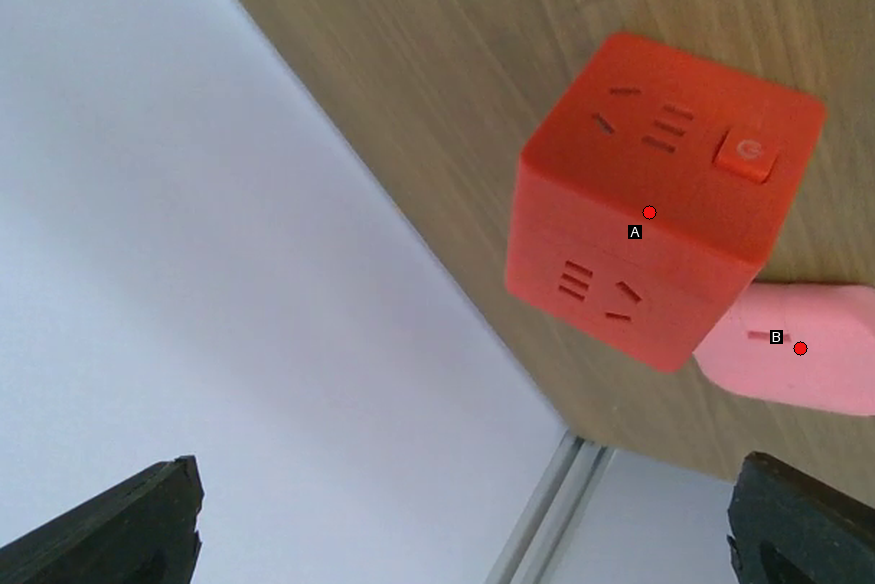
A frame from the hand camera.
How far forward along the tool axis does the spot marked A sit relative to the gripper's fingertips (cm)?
5
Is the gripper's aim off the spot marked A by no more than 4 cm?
no
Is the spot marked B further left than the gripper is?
no
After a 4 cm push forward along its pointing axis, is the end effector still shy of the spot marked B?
yes
